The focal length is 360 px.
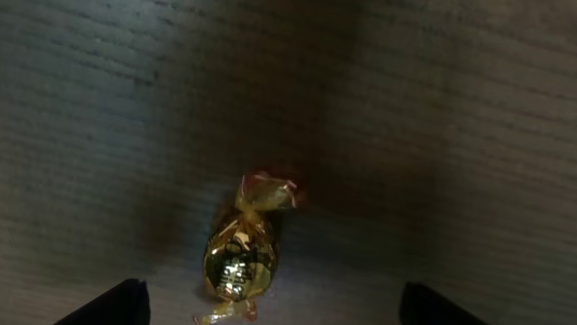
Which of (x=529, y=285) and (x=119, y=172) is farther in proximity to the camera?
(x=529, y=285)

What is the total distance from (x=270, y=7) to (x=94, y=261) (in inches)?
3.44

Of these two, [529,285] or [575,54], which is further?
[529,285]

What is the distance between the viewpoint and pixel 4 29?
0.079 meters

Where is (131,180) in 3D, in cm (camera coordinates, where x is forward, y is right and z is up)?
(9.4, -4.3, -0.5)

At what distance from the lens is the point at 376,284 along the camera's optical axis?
0.370 ft

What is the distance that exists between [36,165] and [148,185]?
29 millimetres

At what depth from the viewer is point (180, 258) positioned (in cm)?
10.4

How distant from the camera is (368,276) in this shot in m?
0.111

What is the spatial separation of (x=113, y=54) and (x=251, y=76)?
0.107 feet

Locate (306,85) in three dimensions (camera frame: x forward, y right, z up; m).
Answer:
(0.088, 0.004, 0.019)

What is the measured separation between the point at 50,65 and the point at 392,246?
0.104 meters

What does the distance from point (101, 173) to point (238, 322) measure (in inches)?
2.53

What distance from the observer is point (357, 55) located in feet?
0.284

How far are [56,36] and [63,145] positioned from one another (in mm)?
27

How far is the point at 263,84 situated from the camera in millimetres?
88

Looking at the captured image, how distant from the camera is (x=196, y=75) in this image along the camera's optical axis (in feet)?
0.281

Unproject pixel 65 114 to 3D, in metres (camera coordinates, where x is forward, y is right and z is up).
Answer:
(0.087, -0.056, 0.012)

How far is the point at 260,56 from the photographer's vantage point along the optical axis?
3.35 inches

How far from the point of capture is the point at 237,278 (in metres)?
0.090
